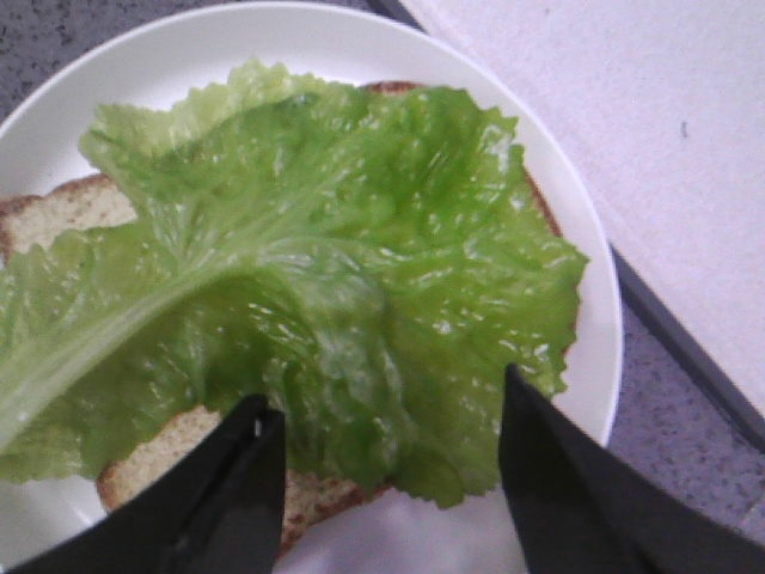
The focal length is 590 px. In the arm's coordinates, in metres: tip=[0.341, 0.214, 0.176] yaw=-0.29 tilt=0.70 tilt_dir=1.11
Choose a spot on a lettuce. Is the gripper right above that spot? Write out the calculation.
Lettuce: pixel (341, 251)
Going straight down, the gripper lands at: (386, 438)
Gap right in the picture ≈ -0.010 m
Gap up in the picture ≈ 0.043 m
Picture right, in the arm's axes = (cos(yaw), sin(yaw)) = (cos(-0.29), sin(-0.29)) = (0.958, -0.286)
Picture up, in the arm's axes = (-sin(yaw), cos(yaw)) = (0.286, 0.958)
Move = gap right × picture right + gap up × picture up = -0.010 × (0.958, -0.286) + 0.043 × (0.286, 0.958) = (0.003, 0.044) m
Goal = tip + move = (0.341, 0.214) + (0.003, 0.044) = (0.344, 0.258) m
Distance to move = √(0.003² + 0.044²) = 0.044 m
Lined up (within 0.02 m)? 0.044 ≥ 0.02, so no
